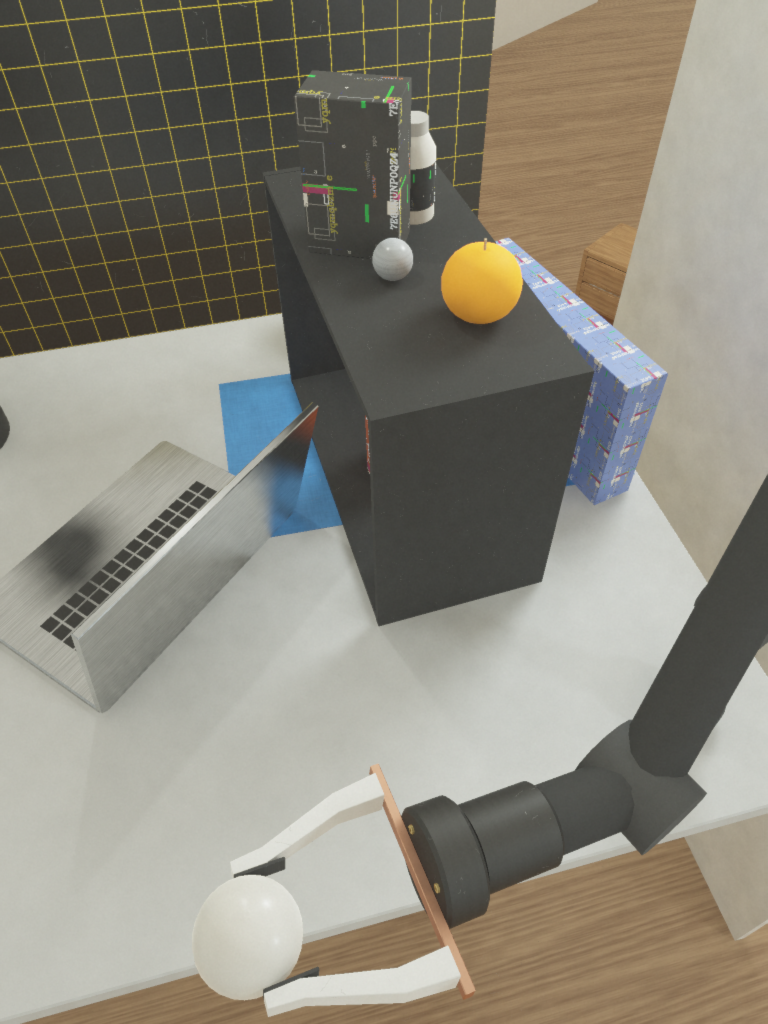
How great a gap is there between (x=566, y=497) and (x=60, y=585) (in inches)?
24.97

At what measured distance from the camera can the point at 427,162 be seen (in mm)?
783

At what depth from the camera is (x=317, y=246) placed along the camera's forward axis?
2.592ft

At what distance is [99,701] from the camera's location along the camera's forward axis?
77.2cm

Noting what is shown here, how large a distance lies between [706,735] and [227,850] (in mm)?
468

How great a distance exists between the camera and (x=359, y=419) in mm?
1085

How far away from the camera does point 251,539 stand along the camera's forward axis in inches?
35.24

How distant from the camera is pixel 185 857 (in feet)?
2.356

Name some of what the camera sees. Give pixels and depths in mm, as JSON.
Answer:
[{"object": "laptop", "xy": [127, 542], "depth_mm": 944}]

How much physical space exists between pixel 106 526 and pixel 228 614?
20.8 cm

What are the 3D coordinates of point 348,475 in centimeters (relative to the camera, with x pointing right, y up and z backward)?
(-4.7, 4.8, -101.6)

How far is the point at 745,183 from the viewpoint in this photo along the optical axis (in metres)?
1.044

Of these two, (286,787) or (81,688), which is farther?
(81,688)

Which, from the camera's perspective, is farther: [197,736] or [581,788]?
[197,736]

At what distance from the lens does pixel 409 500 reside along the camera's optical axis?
2.374 feet

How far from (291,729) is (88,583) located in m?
0.308

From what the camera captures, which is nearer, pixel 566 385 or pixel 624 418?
pixel 566 385

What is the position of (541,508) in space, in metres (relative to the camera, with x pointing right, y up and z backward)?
(0.164, 0.004, -0.799)
